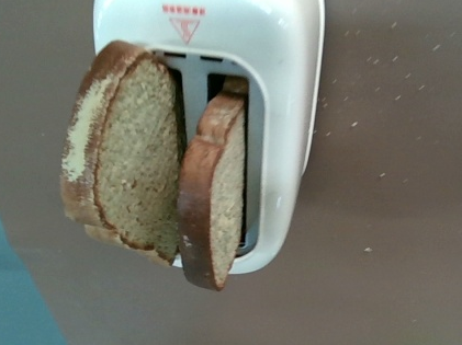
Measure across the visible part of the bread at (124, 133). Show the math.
Physical size ≈ 10.4 cm
Edge pixels: (116, 243), (131, 45)
Size in the image = √((131 − 116)² + (243 − 45)²) = 199 px
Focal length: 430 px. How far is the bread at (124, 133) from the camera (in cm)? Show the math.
Distance = focal length × physical size / size in the image = 430 × 10.4 / 199 = 22.5 cm
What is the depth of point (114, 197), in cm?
22.1
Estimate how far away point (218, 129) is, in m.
0.230
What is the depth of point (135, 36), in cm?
24.0
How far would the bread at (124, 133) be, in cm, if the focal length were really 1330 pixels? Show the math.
Distance = focal length × physical size / size in the image = 1330 × 10.4 / 199 = 69.5 cm
